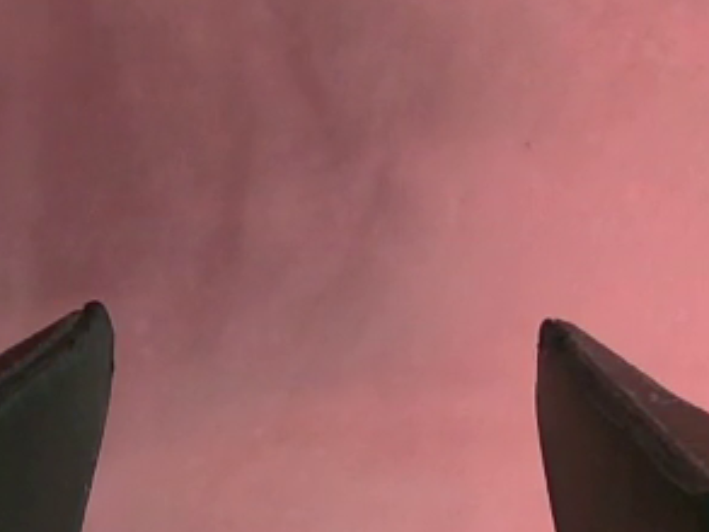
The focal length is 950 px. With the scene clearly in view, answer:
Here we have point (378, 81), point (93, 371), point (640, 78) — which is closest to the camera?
point (93, 371)

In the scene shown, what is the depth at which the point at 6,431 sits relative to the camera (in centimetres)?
10.7

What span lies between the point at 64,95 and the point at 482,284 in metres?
0.113

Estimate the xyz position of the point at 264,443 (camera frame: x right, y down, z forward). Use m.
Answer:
(-0.022, 0.043, 0.234)

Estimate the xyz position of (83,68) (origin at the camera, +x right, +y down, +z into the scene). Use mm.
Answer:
(-48, -35, 167)

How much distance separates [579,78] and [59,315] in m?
0.125

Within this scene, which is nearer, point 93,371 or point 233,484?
point 93,371

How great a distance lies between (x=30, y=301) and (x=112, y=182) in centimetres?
3.0

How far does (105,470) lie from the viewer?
0.716ft

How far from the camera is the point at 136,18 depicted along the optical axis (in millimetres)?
166

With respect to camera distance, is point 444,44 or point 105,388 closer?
point 105,388

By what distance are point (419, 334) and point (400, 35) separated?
0.260ft

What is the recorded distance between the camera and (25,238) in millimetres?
180

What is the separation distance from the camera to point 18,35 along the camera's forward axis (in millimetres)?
160

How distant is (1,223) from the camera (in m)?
0.176

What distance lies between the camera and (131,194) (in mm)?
184

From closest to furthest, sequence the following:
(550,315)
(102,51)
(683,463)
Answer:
(683,463) < (102,51) < (550,315)

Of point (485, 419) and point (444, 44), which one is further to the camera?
point (485, 419)

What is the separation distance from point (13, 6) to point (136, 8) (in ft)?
0.068

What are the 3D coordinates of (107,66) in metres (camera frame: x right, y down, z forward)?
(-0.044, -0.036, 0.169)

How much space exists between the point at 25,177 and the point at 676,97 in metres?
0.152

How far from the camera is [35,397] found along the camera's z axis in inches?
4.56

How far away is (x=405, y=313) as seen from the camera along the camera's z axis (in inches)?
9.05
